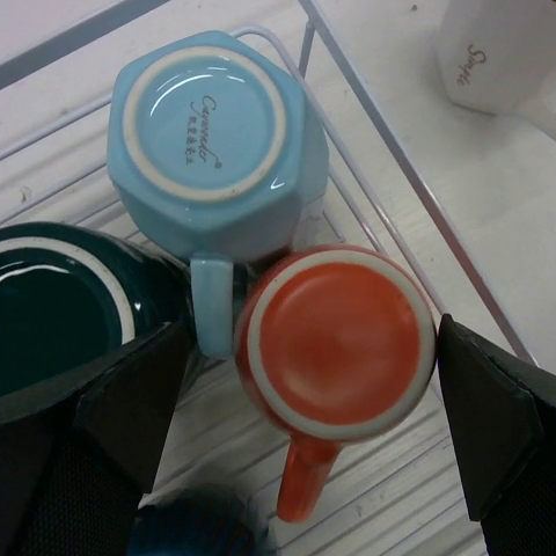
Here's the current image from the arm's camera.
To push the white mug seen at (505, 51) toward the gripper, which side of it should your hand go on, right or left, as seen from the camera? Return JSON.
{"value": "right"}
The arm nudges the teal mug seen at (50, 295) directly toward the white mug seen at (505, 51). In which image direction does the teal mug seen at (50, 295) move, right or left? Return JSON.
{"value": "right"}
